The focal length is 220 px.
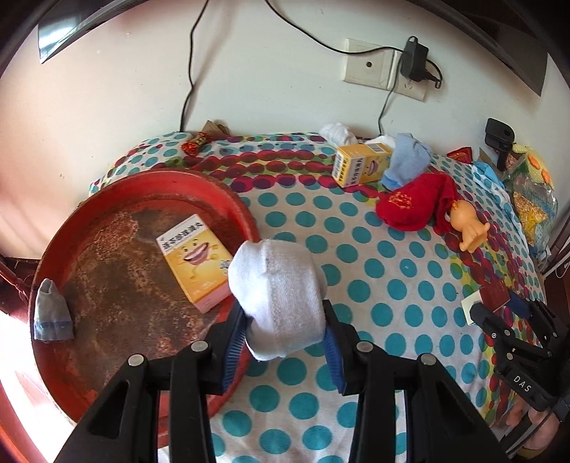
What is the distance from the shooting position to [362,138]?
371 mm

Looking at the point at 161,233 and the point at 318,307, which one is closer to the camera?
the point at 318,307

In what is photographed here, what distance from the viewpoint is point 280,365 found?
0.162 meters

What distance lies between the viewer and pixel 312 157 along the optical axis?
326 mm

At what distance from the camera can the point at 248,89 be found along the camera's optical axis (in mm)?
298

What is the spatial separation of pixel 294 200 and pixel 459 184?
0.352 metres

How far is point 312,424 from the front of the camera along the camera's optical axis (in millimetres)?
132

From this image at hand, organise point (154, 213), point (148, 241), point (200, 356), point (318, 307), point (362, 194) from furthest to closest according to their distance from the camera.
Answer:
1. point (362, 194)
2. point (154, 213)
3. point (148, 241)
4. point (318, 307)
5. point (200, 356)

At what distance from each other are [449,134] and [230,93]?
1.535ft

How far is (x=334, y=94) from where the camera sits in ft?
1.001

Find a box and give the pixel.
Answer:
(193, 262)

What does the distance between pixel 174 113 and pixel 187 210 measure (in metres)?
0.225

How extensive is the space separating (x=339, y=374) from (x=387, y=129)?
0.443 metres

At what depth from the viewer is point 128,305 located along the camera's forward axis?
0.596 feet

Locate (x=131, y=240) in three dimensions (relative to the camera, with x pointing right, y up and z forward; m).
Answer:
(-0.188, 0.008, 0.228)

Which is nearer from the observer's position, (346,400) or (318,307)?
(318,307)

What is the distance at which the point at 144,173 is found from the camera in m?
0.247

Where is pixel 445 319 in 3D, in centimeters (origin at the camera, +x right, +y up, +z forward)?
(17.8, -7.9, 17.9)
